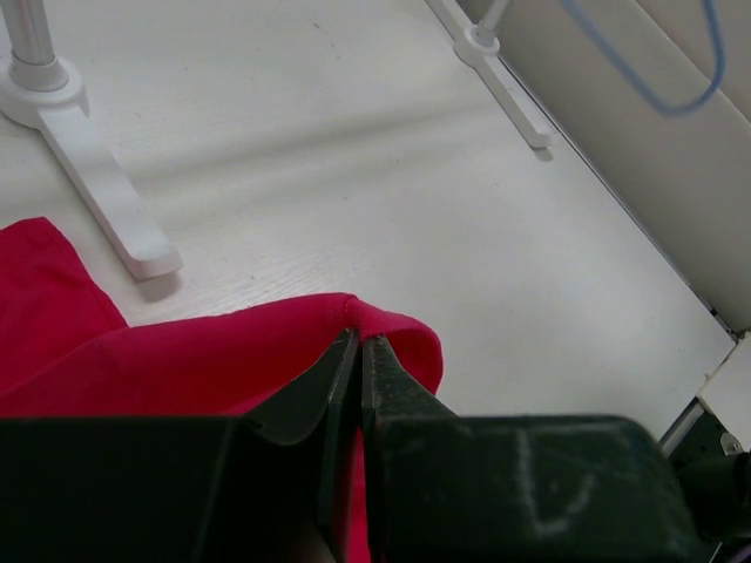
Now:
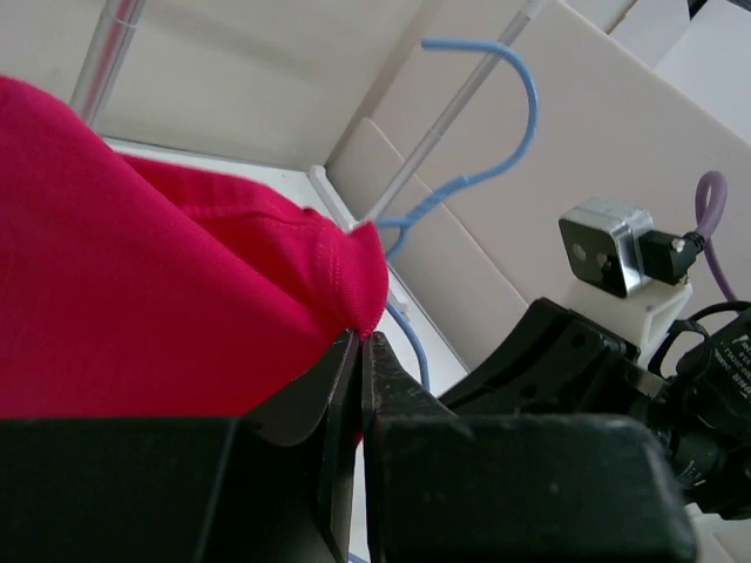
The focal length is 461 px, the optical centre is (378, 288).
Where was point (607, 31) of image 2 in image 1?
out of view
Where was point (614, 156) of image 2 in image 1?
out of view
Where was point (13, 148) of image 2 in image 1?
out of view
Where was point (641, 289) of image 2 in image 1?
out of view
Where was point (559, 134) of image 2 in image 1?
out of view
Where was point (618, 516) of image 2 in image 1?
on the gripper
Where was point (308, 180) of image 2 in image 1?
out of view
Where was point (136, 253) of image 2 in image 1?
out of view
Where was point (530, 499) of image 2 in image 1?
on the gripper
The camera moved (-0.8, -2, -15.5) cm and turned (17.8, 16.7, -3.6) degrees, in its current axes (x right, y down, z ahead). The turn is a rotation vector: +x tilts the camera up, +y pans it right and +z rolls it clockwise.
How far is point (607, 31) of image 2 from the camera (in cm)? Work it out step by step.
Match in image 1: out of view, so can't triangulate
Depth ≈ 135.0 cm
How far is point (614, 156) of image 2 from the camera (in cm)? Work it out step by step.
Match in image 1: out of view, so can't triangulate
Depth ≈ 70.0 cm
